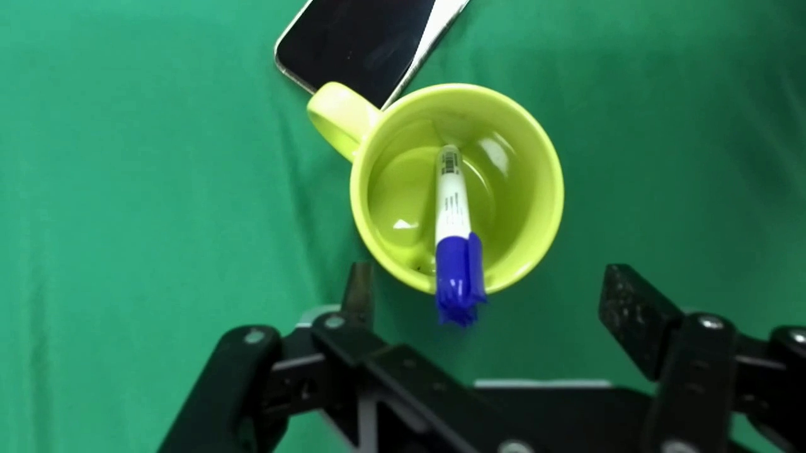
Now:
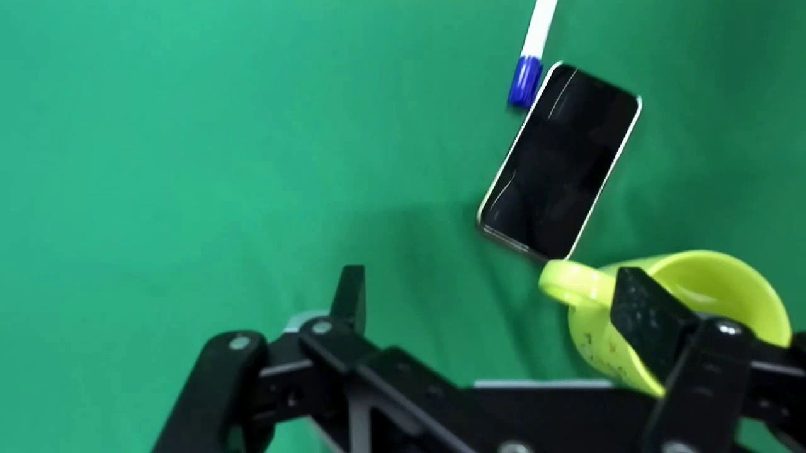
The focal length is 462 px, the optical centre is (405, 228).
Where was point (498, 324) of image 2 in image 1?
[278, 190]
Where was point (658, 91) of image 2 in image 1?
out of view
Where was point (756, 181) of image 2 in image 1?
[622, 66]
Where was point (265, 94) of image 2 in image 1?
out of view
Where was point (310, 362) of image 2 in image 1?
on the gripper
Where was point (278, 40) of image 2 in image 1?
out of view
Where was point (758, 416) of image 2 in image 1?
on the gripper
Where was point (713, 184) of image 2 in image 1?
[571, 61]
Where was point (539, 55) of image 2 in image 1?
out of view
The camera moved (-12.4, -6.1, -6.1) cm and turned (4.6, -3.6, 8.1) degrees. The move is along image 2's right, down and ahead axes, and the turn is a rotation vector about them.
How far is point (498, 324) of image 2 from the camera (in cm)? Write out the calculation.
Match in image 1: (278, 190)
Lens distortion: small
With the camera's turn undone = (278, 190) rotated by (-4.6, 3.6, -8.1) degrees = (307, 243)
Shift in x = 307 - 498 = -191 px
Pixels from centre = 307 - 405 = -98 px
Depth = (focal length * move right - pixels from centre * move ahead) / shift = (462 * (-12.4) - (-98) * (-6.1)) / (-191) = (-5728.8 - 597.8) / (-191) = -6326.6 / (-191) = 33.1 cm
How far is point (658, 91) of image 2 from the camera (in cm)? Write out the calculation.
Match in image 1: out of view, so can't triangulate
Depth by eye ≈ 35.6 cm
